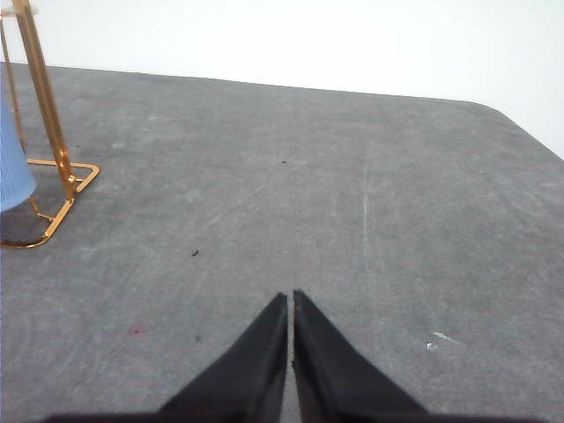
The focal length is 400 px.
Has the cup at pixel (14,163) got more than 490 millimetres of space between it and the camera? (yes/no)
No.
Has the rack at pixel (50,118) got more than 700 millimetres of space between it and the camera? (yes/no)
No.
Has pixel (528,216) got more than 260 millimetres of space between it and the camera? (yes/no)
Yes.
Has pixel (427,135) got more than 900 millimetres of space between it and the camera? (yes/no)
No.
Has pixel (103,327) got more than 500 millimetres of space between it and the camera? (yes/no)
No.
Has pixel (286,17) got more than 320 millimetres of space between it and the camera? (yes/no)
Yes.
